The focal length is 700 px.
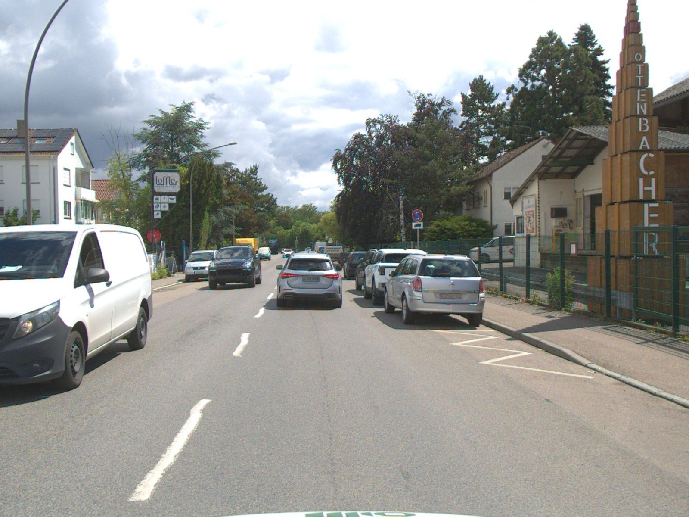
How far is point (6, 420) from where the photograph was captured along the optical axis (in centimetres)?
632

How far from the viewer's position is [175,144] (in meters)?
60.3

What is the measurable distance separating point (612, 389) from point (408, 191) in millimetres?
55330

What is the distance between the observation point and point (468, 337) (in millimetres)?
12829

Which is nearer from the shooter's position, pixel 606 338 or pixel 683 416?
pixel 683 416

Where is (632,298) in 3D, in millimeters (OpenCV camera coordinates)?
(5616, 744, 13744)

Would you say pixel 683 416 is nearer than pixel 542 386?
Yes

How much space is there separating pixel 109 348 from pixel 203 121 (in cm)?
5382

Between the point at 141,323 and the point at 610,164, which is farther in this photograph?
the point at 610,164

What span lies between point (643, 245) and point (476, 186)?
49205mm

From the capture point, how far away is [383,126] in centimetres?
6711

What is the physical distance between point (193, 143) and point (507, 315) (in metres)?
47.7

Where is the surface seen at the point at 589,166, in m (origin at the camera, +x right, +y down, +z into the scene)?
(13.19, -4.70, 37.85)

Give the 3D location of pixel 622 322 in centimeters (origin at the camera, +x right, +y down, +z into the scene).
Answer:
(540, 118, 1371)

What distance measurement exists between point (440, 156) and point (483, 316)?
45.2 meters

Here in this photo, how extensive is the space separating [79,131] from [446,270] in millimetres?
56597

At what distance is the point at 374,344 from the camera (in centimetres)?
1186

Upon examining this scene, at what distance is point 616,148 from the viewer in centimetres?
1529

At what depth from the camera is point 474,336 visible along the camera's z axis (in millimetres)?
13083

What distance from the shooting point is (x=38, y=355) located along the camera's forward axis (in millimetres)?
7519

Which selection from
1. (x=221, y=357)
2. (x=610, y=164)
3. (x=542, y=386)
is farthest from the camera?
(x=610, y=164)

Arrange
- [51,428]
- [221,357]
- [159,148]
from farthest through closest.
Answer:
1. [159,148]
2. [221,357]
3. [51,428]

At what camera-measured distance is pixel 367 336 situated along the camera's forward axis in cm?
1301
